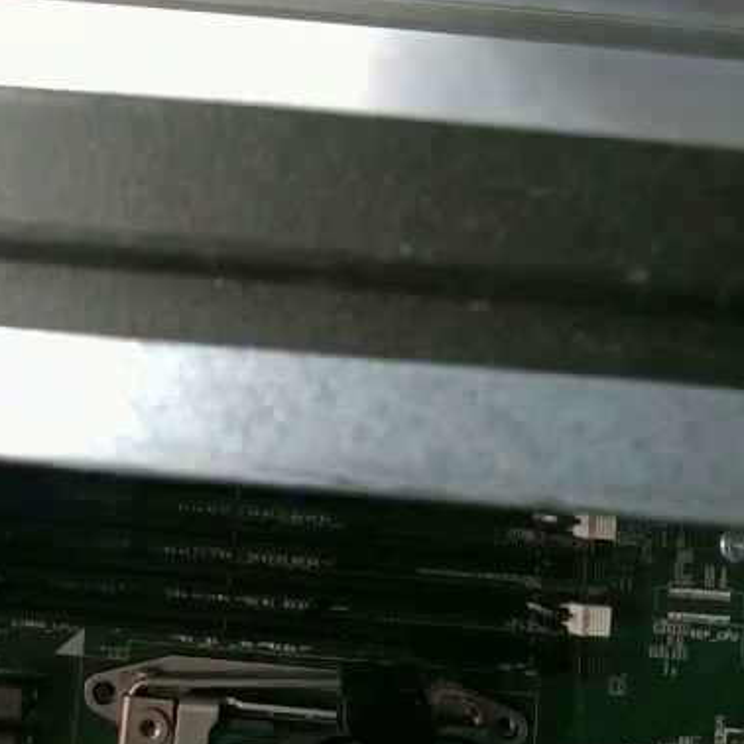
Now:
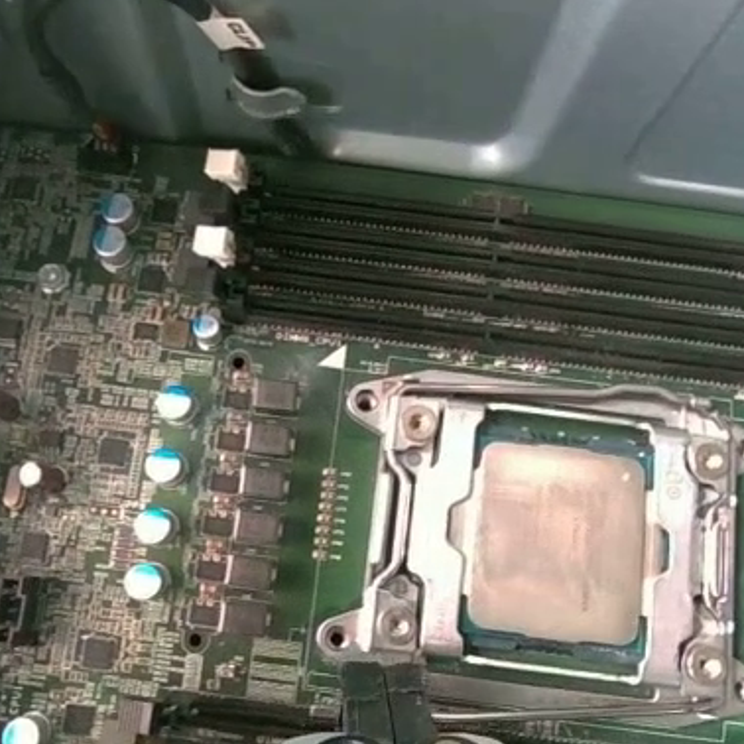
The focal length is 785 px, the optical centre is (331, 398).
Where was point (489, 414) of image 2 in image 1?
[224, 712]
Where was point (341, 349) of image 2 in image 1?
[79, 634]
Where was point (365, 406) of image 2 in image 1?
[102, 699]
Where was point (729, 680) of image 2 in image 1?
out of view
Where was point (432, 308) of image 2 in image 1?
[171, 588]
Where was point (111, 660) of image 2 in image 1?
out of view
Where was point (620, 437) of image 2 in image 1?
hidden
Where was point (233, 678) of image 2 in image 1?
out of view
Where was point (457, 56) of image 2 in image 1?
hidden
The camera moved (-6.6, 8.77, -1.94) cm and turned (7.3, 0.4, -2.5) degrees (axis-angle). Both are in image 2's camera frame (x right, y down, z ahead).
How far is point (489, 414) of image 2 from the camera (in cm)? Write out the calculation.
Match in image 1: (224, 712)
Lens distortion: small
Corrected for the turn = (224, 712) rotated by (-7.3, -0.4, 2.5) degrees = (195, 830)
Disparity in y = 830 - 414 = 416 px
Pixels from centre = 830 - 398 = 432 px
Depth = (focal length * move down - pixels from centre * move ahead) / disparity = (785 * 8.77 - 432 * (-1.94)) / 416 = (6884.45 - (-838.08)) / 416 = 7722.53 / 416 = 18.6 cm
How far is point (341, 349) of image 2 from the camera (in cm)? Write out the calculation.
Match in image 1: (79, 634)
Lens distortion: small
Corrected for the turn = (79, 634) rotated by (-7.3, -0.4, 2.5) degrees = (48, 737)
Disparity in y = 737 - 349 = 388 px
Pixels from centre = 737 - 398 = 339 px
Depth = (focal length * move down - pixels from centre * move ahead) / disparity = (785 * 8.77 - 339 * (-1.94)) / 388 = (6884.45 - (-657.66)) / 388 = 7542.11 / 388 = 19.4 cm
